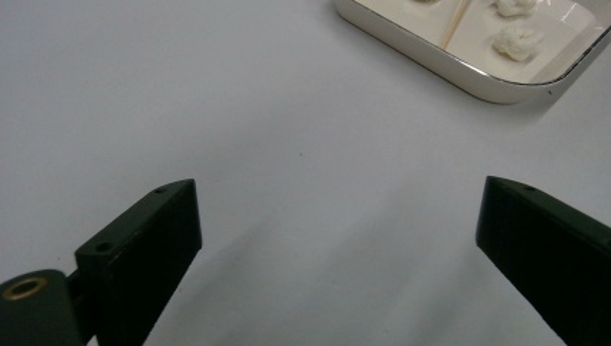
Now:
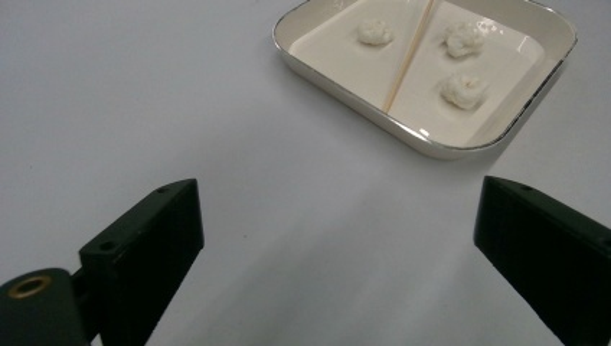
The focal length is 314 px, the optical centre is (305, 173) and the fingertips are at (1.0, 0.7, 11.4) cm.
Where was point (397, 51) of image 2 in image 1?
[448, 7]
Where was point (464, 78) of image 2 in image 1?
[518, 31]
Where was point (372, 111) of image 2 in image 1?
[430, 49]
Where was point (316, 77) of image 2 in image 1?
[373, 18]
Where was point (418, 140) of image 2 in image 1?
[478, 76]
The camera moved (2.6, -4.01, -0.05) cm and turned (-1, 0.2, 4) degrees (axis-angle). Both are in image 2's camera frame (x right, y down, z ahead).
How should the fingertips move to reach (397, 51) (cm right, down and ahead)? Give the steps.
In image 1: (448, 7)
Lens distortion: small
Corrected for the turn = (448, 7) rotated by (1, -0.2, -4) degrees = (436, -9)
Disparity in y = -9 - 51 = -60 px
Pixels from centre = -9 - 173 = -182 px
Depth = (focal length * move down - pixels from centre * move ahead) / disparity = (314 * (-4.01) - (-182) * (-0.05)) / (-60) = (-1259.14 - 9.1) / (-60) = -1268.24 / (-60) = 21.1 cm
Right of the camera = (x - centre x) * depth / focal length = (397 - 305) * 21.1 / 314 = 6.2 cm
Down from the camera = (y - centre y) * depth / focal length = (51 - 173) * 21.1 / 314 = -8.2 cm
Offset = (right, down, depth) - fingertips = (6.2, -8.2, 21.1) - (1.0, 0.7, 11.4) = (5.2, -8.9, 9.7) cm
Would closing now pinch that exact spot? no
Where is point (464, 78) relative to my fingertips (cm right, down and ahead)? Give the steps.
In image 1: (518, 31)
Lens distortion: small
Corrected for the turn = (518, 31) rotated by (1, -0.2, -4) degrees = (508, 10)
Disparity in y = 10 - 78 = -68 px
Pixels from centre = 10 - 173 = -163 px
Depth = (focal length * move down - pixels from centre * move ahead) / disparity = (314 * (-4.01) - (-163) * (-0.05)) / (-68) = (-1259.14 - 8.15) / (-68) = -1267.29 / (-68) = 18.6 cm
Right of the camera = (x - centre x) * depth / focal length = (464 - 305) * 18.6 / 314 = 9.4 cm
Down from the camera = (y - centre y) * depth / focal length = (78 - 173) * 18.6 / 314 = -5.6 cm
Offset = (right, down, depth) - fingertips = (9.4, -5.6, 18.6) - (1.0, 0.7, 11.4) = (8.4, -6.3, 7.2) cm
Would closing now pinch that exact spot? no
